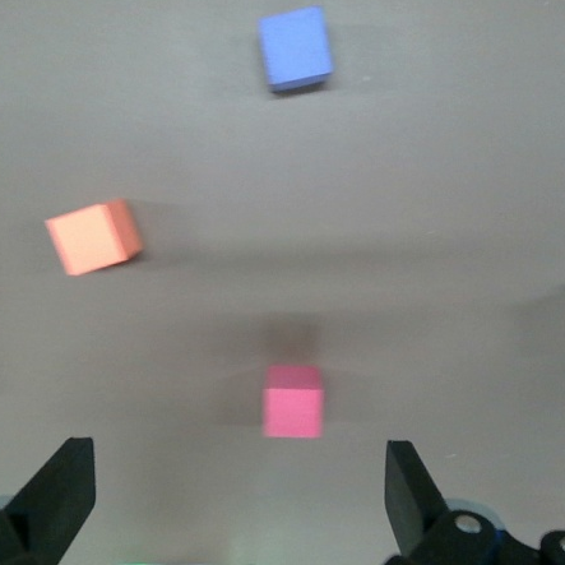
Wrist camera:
What horizontal-and-vertical displacement aligns the gripper with the blue block at (292, 36)? A rough figure will do.
right by 27mm, up by 243mm
What's the range from the camera to the blue block at (292, 36)? A rough figure will do.
approximately 446mm
